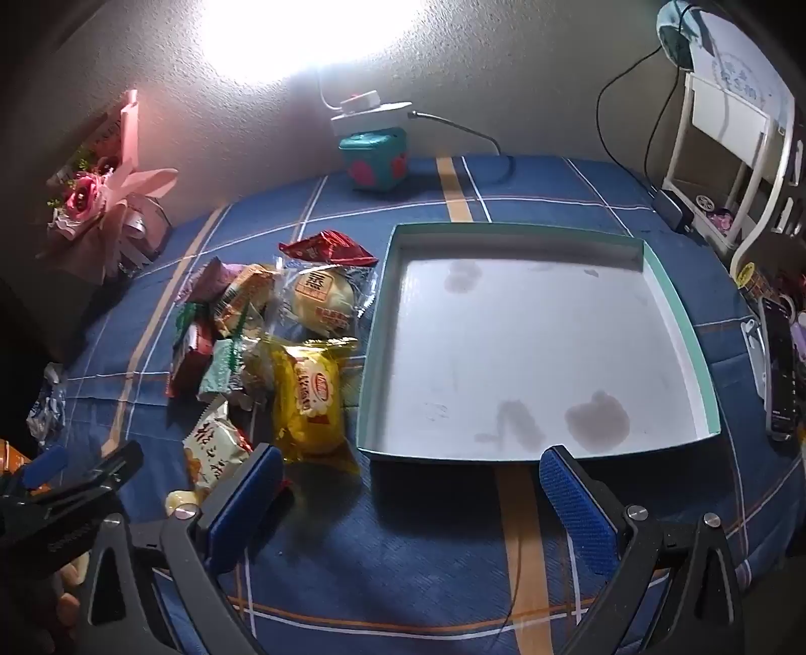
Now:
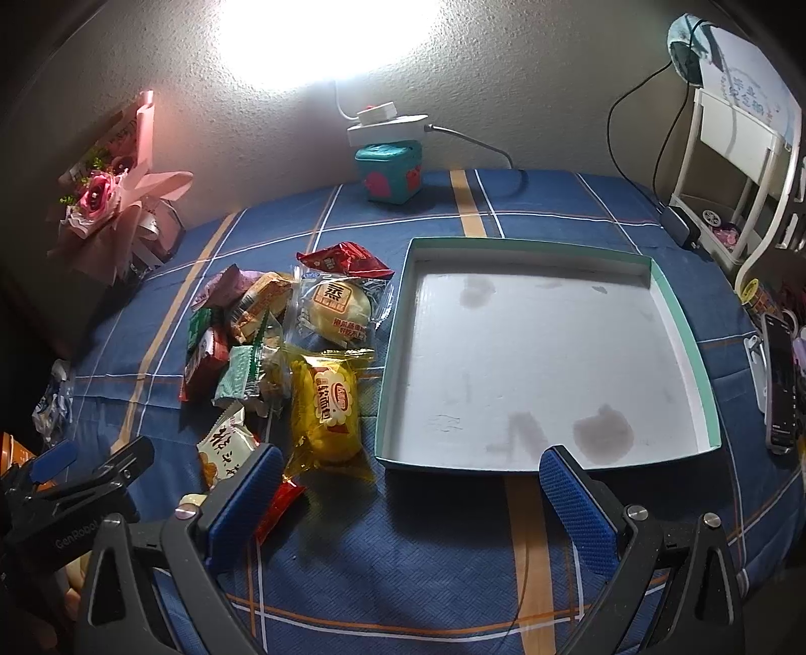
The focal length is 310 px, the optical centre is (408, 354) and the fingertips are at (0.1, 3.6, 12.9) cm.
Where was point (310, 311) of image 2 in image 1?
[291, 301]
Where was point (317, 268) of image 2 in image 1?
[299, 258]
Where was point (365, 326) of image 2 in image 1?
[348, 314]
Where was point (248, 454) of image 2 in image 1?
[232, 449]
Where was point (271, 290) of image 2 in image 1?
[255, 282]
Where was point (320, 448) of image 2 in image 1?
[301, 440]
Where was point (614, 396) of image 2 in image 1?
[608, 381]
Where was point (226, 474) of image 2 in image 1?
[211, 469]
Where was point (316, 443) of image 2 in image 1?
[297, 435]
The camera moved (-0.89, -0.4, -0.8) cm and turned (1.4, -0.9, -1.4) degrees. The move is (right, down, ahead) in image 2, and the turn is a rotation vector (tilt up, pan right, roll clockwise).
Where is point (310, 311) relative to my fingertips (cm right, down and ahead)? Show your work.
Match in image 1: (291, 301)
Lens distortion: too large to triangulate
Depth: about 26.3 cm
Right of the camera: about -8.7 cm
Down from the camera: about -3.8 cm
From the fingertips = (right, down, depth) - fingertips = (-8.7, -3.8, 26.3) - (0.1, 3.6, 12.9) = (-8.8, -7.4, 13.4) cm
Would the fingertips close on that exact spot? no
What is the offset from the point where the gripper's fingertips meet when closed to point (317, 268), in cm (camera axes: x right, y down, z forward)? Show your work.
Match in image 1: (299, 258)
Lens distortion: too large to triangulate
Depth: about 30.6 cm
Right of the camera: about -9.6 cm
Down from the camera: about -9.0 cm
From the fingertips = (right, down, depth) - fingertips = (-9.6, -9.0, 30.6) - (0.1, 3.6, 12.9) = (-9.7, -12.6, 17.7) cm
Would the fingertips close on that exact spot? no
